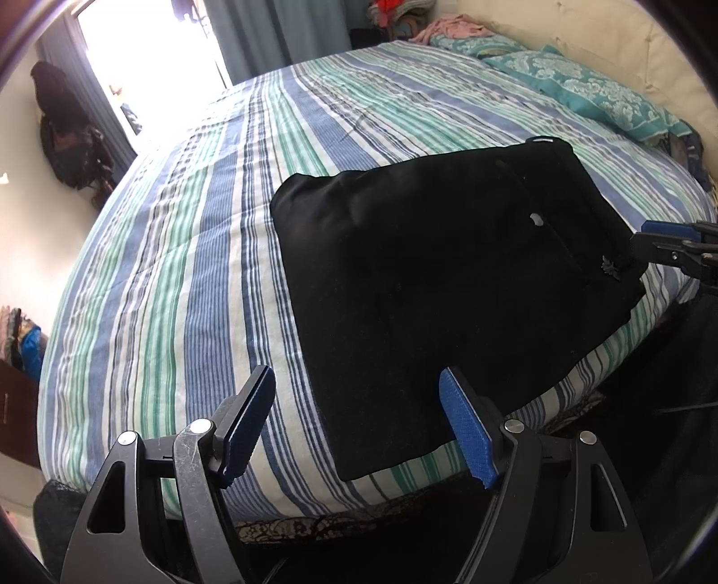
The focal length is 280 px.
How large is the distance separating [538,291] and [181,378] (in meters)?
0.280

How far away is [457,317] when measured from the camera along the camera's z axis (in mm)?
145

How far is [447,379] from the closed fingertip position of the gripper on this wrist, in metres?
0.046

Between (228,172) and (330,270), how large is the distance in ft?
1.240

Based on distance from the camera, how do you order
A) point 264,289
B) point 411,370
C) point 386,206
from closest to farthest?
point 411,370, point 386,206, point 264,289

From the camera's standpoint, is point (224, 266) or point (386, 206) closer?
point (386, 206)

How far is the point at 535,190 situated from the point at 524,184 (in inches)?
0.41

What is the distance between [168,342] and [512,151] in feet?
1.218

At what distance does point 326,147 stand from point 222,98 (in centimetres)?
110.0

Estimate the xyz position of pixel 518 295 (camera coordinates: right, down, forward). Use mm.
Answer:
(97, -1, 145)

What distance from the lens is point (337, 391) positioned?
138 mm

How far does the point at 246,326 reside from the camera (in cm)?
21.5

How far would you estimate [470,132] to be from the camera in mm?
376

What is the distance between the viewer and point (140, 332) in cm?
24.3

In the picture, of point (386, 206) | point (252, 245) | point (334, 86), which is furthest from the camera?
point (334, 86)

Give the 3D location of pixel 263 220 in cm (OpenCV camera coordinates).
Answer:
(-10.4, -8.8, 29.5)

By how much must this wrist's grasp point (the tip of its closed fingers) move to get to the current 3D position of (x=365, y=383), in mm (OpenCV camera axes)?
(5, 9, 6)

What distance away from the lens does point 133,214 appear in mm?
436

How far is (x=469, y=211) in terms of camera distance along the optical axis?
17.6 cm

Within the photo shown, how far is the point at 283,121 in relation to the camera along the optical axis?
51.8cm

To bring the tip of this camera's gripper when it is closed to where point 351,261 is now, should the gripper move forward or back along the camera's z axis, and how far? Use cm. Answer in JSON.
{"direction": "forward", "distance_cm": 3.7}

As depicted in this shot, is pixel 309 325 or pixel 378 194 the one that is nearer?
pixel 309 325

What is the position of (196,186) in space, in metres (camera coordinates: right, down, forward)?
(-0.288, -0.202, 0.415)

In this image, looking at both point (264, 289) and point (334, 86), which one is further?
point (334, 86)

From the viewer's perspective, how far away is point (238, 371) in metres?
0.194

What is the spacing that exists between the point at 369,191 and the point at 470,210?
0.076 meters

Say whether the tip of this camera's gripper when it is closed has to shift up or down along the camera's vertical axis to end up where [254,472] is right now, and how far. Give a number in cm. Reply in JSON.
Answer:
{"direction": "down", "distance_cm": 8.3}
